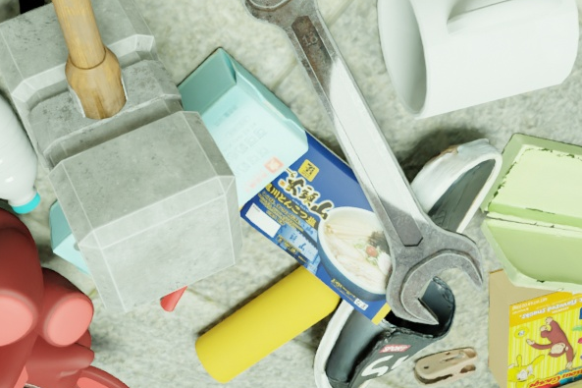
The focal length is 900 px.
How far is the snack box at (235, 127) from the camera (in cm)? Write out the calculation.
Endpoints: (81, 271), (271, 91)
Physical size ≈ 17.6 cm
Size in the image = sqrt((271 - 81)^2 + (271 - 91)^2) = 262 px
Distance = focal length * physical size / size in the image = 900 * 17.6 / 262 = 60.5 cm
